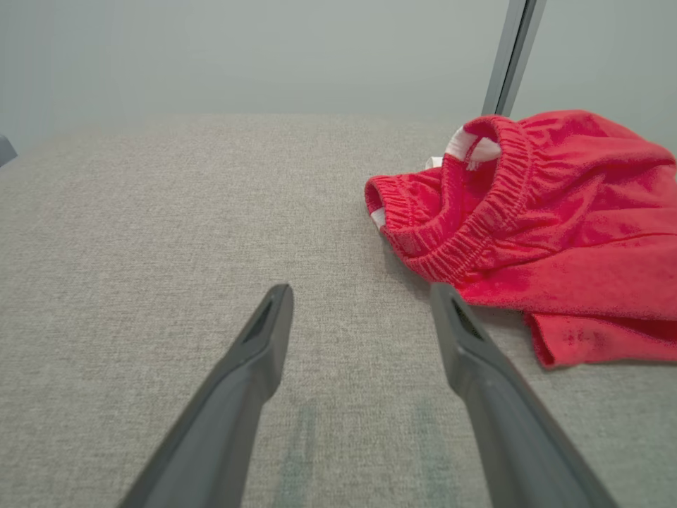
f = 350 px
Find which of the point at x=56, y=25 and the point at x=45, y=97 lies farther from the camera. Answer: the point at x=45, y=97
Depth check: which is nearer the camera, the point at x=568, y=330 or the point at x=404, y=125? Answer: the point at x=568, y=330
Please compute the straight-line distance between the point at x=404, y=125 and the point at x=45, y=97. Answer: 23.6 in
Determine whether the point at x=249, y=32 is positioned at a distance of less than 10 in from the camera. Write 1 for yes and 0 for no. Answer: 0
